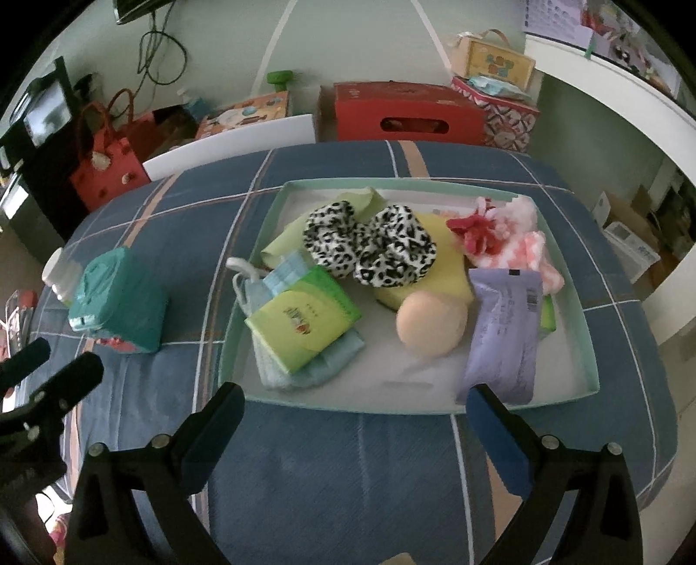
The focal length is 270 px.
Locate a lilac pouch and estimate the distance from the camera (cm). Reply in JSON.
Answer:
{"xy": [504, 330], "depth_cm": 16.3}

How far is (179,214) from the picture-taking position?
0.321 m

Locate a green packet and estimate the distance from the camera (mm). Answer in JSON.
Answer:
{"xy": [304, 321], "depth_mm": 171}

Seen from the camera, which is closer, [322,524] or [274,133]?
[322,524]

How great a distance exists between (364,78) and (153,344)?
31.49 inches

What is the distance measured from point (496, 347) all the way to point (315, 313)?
0.126 m

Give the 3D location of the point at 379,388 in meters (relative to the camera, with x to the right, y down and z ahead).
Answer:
(0.020, 0.060, 0.188)

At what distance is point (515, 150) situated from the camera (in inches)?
21.67

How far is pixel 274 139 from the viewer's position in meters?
0.430

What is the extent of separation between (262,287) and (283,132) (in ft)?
1.306

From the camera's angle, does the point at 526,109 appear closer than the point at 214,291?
No

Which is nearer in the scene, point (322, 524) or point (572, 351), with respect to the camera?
point (322, 524)

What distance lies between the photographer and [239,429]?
176 mm

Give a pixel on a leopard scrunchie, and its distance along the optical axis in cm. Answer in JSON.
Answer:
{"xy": [369, 243], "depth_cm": 18.3}

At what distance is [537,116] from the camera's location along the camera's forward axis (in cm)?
44.4

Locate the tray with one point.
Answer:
[583,330]

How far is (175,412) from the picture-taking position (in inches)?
7.12

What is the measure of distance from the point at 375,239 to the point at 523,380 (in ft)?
0.498

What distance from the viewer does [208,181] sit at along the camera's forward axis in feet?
1.196

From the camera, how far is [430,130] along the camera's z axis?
0.469 m

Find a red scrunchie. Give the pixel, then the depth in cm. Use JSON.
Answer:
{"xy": [472, 234], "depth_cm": 18.3}

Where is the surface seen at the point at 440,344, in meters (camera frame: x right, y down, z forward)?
(0.062, 0.027, 0.180)
